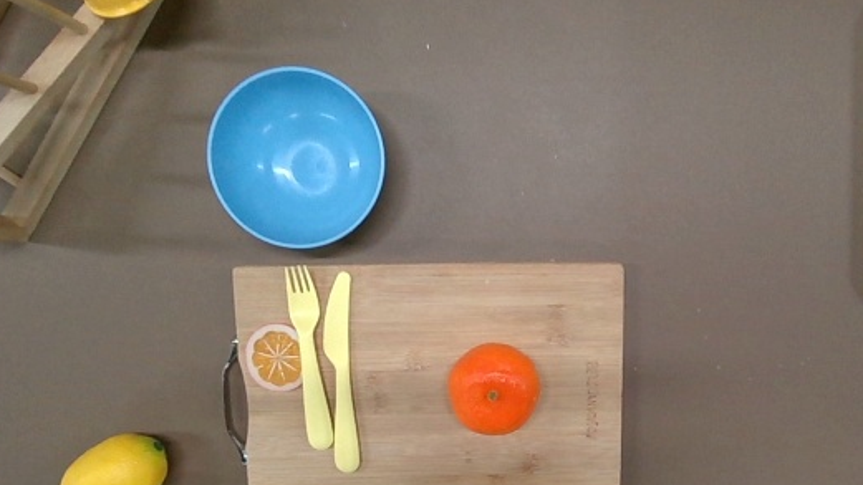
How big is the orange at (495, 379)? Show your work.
Actual span ≈ 7.3 cm
Edges: (495, 343), (495, 434)
Apparent span = 434 - 343 = 91 px
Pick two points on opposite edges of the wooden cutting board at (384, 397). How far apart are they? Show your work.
Actual span ≈ 32.3 cm
Edges: (247, 399), (620, 396)
Apparent span = √((620 - 247)² + (399 - 396)²) = 373 px
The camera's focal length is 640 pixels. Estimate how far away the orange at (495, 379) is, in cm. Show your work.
Distance = focal length × actual span / apparent span = 640 × 7.3 / 91 = 51.3 cm
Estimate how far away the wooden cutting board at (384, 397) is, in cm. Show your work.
Distance = focal length × actual span / apparent span = 640 × 32.3 / 373 = 55.4 cm
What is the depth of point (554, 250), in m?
0.551
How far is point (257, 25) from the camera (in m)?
0.520
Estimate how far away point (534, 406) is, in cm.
52.0
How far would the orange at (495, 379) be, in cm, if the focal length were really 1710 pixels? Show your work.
Distance = focal length × actual span / apparent span = 1710 × 7.3 / 91 = 137.2 cm
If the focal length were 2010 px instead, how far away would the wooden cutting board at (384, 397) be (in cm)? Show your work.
Distance = focal length × actual span / apparent span = 2010 × 32.3 / 373 = 174.1 cm
